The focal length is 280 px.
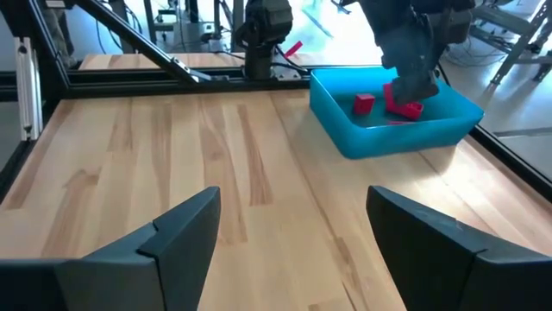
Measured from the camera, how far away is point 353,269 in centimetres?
30.8

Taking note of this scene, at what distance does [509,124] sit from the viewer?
7.045ft

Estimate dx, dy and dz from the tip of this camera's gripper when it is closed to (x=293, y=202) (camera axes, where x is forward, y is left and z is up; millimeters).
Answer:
(260, -15, -45)

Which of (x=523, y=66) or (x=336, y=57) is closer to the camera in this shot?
(x=336, y=57)

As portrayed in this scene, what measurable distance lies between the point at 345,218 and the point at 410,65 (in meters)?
0.232

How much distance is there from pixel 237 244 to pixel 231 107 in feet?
0.922

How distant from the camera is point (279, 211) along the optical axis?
35.6 centimetres

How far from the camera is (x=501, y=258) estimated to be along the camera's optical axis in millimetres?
59

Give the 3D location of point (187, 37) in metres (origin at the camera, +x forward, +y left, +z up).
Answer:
(2.442, 0.756, 1.012)

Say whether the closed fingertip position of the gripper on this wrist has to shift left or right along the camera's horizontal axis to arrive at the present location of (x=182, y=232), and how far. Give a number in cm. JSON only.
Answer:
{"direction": "left", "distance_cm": 3.3}

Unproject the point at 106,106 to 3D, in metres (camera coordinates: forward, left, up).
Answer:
(0.485, 0.292, 0.082)

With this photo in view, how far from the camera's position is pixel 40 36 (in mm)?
414

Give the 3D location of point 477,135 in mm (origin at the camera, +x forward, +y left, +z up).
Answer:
(513, -374, 34)

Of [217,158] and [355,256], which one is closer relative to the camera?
[355,256]

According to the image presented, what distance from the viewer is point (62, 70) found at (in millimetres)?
459

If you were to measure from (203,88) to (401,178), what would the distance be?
38.6 centimetres

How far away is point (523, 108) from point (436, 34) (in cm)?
276.5

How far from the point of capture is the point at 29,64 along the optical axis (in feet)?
1.345

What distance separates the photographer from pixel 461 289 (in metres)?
0.064

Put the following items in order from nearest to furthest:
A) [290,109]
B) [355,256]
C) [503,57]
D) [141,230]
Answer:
[141,230] < [355,256] < [290,109] < [503,57]

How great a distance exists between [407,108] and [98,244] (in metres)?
0.532

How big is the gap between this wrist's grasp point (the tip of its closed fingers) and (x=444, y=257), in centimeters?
5.2

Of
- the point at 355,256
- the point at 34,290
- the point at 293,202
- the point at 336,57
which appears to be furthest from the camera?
the point at 336,57

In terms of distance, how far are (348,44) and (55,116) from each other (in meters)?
2.990

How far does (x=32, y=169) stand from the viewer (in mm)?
365

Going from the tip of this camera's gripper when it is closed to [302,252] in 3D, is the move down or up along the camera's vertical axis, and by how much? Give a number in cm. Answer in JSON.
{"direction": "down", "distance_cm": 9.3}

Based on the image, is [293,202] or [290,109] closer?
[293,202]
